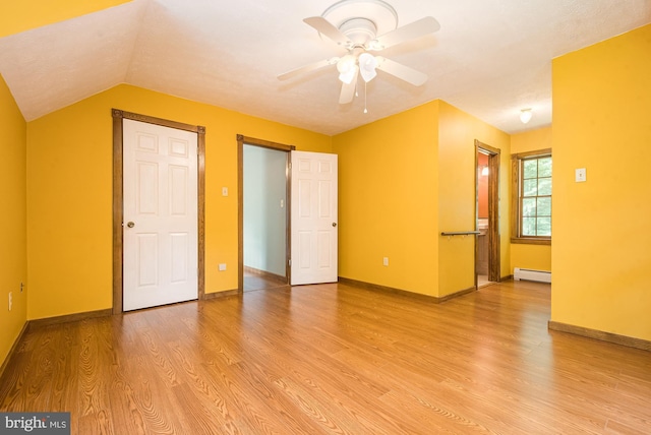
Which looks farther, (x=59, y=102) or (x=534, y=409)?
(x=59, y=102)

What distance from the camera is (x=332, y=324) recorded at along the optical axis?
9.24ft

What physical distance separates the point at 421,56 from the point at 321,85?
107 centimetres

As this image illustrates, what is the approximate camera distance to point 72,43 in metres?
1.84

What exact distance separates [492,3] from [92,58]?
2.90m

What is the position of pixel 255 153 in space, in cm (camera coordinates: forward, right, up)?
(540, -128, 117)

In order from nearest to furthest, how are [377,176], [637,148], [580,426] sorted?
[580,426] → [637,148] → [377,176]

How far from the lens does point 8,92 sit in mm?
1994

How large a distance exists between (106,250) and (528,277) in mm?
5885

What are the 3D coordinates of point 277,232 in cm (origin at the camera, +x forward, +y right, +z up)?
(494, -81, -25)

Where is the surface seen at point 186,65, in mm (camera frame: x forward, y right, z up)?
(2768, -1305, 1430)

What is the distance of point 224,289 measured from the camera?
3842 mm

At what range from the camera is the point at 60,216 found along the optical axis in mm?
2811

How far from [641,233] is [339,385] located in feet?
8.45

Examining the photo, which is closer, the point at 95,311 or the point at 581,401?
the point at 581,401

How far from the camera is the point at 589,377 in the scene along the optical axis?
186 centimetres

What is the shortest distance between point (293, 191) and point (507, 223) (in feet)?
12.0

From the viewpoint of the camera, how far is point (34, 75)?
1.98 meters

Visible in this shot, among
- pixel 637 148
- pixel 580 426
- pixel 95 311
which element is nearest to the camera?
pixel 580 426

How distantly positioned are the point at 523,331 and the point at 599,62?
240cm

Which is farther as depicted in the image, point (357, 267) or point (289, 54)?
point (357, 267)

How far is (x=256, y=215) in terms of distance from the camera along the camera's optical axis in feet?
18.1

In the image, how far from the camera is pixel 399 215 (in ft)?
13.3
